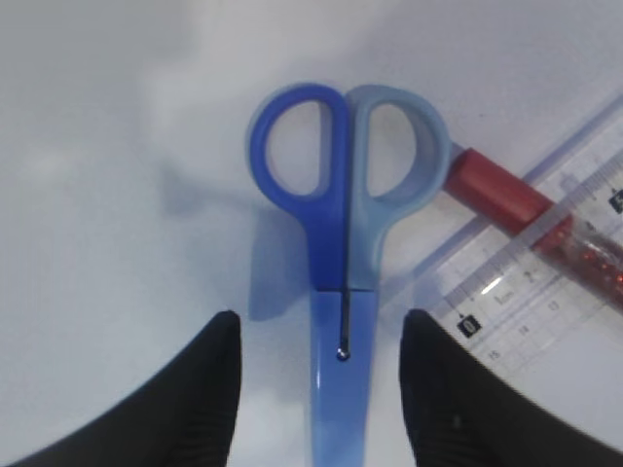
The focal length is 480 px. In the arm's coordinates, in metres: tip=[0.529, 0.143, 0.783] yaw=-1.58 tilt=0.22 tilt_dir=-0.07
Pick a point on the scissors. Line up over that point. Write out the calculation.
Scissors: pixel (343, 293)
Spot straight below the gripper: (320, 332)
Error right in the picture ≈ 0.007 m
Error up in the picture ≈ 0.011 m
Picture right, in the arm's axes = (cos(yaw), sin(yaw)) = (cos(-1.58), sin(-1.58)) = (-0.009, -1.000)
Picture up, in the arm's axes = (-sin(yaw), cos(yaw)) = (1.000, -0.009)
Move = error right * picture right + error up * picture up = 0.007 * (-0.009, -1.000) + 0.011 * (1.000, -0.009) = (0.011, -0.007) m
Goal = tip + move = (0.529, 0.143) + (0.011, -0.007) = (0.540, 0.136) m
Distance to move = sqrt(0.011^2 + (-0.007)^2) = 0.013 m
Lined up already (within 0.02 m)? 0.013 < 0.02, so yes
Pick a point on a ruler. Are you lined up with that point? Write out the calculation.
Ruler: pixel (545, 282)
Spot straight below the gripper: (320, 332)
Error right in the picture ≈ 0.061 m
Error up in the picture ≈ 0.014 m
Picture right, in the arm's axes = (cos(yaw), sin(yaw)) = (cos(-1.58), sin(-1.58)) = (-0.009, -1.000)
Picture up, in the arm's axes = (-sin(yaw), cos(yaw)) = (1.000, -0.009)
Move = error right * picture right + error up * picture up = 0.061 * (-0.009, -1.000) + 0.014 * (1.000, -0.009) = (0.013, -0.061) m
Goal = tip + move = (0.529, 0.143) + (0.013, -0.061) = (0.542, 0.082) m
Distance to move = sqrt(0.013^2 + (-0.061)^2) = 0.062 m
Lined up (within 0.02 m)? 0.062 >= 0.02, so no
